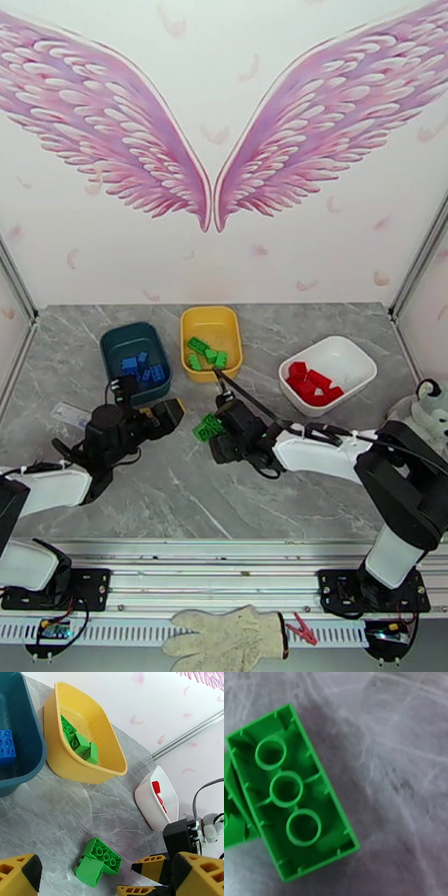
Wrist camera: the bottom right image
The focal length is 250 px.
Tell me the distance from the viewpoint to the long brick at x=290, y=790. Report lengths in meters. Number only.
0.097
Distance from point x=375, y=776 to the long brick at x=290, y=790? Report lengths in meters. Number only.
0.040
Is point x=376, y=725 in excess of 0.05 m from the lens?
yes
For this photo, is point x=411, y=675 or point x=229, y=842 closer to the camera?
point x=229, y=842
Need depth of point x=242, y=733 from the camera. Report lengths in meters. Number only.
0.096
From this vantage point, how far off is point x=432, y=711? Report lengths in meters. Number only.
0.119
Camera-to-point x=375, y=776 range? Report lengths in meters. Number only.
0.115
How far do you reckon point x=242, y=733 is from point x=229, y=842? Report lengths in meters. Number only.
0.047
